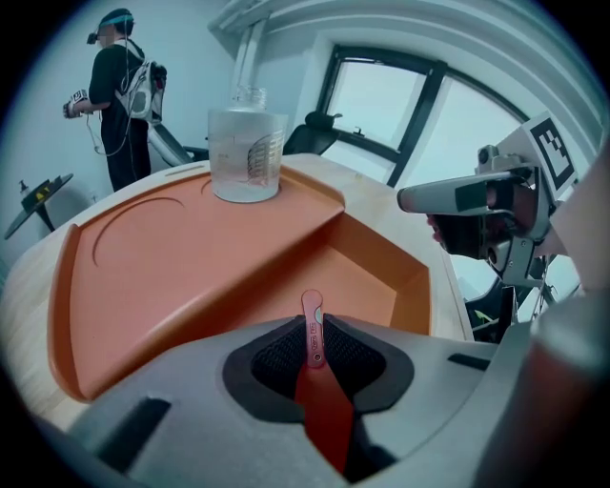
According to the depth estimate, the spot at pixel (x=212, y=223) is 3.5 inches from the camera.
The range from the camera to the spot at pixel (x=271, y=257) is 3.3 inches.
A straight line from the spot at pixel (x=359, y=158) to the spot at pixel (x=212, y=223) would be 55.3 inches long.
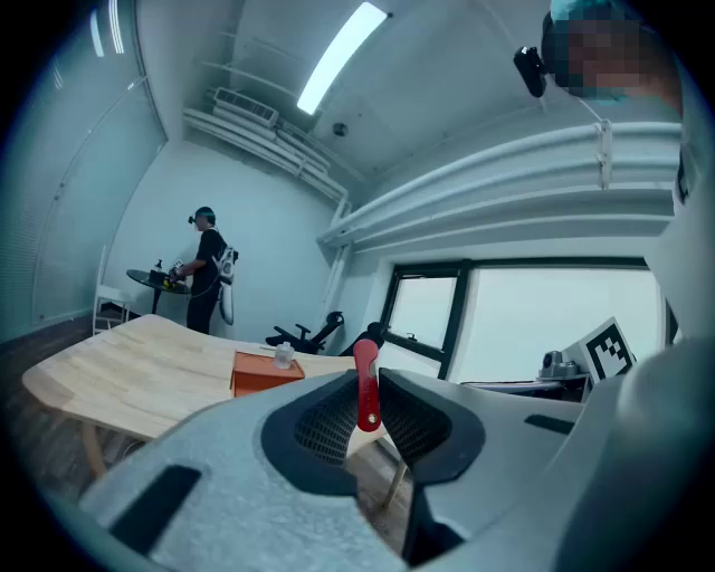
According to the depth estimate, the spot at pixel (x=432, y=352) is 55.2 inches from the camera.
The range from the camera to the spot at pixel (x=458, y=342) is 49.1 inches.
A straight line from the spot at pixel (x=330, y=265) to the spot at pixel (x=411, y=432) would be 106.0 inches long.
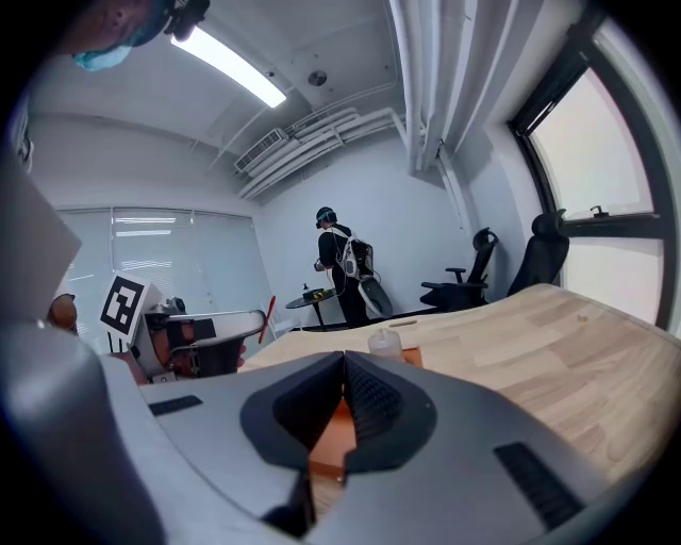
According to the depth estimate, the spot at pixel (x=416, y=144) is 48.6 inches from the camera.
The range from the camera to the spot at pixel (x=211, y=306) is 67.1 inches.
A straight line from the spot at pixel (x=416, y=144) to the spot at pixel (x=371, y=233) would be 46.3 inches long.
